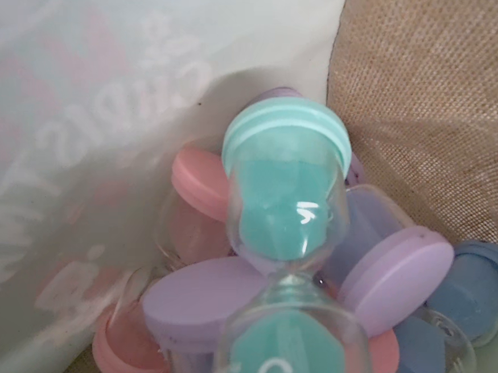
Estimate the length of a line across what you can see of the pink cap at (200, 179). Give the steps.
Actual span ~ 2.1 cm
Endpoints: (197, 210), (203, 150)
Apparent span = sqrt((203 - 197)**2 + (210 - 150)**2) = 60 px
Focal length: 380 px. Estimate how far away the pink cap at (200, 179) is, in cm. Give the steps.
Distance from the camera = focal length * actual span / apparent span = 380 * 2.1 / 60 = 13.3 cm
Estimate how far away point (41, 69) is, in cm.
8.6
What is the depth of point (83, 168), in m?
0.117
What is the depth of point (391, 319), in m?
0.133
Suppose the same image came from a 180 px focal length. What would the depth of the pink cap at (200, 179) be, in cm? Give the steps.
Distance from the camera = focal length * actual span / apparent span = 180 * 2.1 / 60 = 6.3 cm
